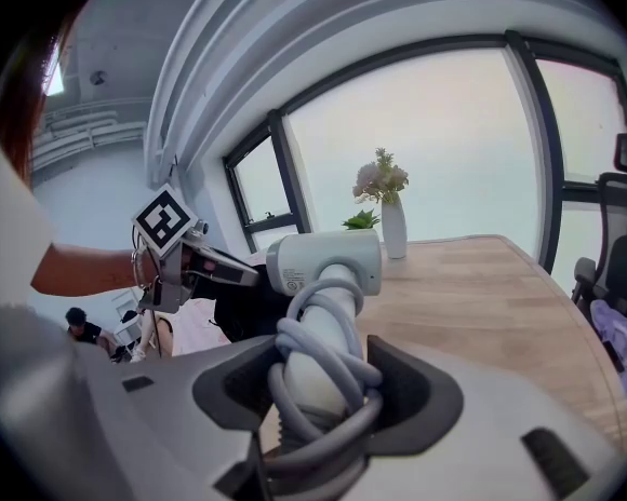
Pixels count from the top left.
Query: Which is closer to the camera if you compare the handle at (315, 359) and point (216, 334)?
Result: The closer one is the handle at (315, 359).
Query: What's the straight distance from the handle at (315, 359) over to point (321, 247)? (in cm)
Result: I get 8.2 cm.
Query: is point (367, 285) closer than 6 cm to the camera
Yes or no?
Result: no
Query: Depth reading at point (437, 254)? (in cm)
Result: Roughly 42.5 cm.
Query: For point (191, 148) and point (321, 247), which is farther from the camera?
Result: Point (191, 148) is farther.
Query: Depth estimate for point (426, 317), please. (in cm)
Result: Somewhere near 23.3 cm.
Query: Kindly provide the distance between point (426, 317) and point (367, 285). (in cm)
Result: 20.8 cm
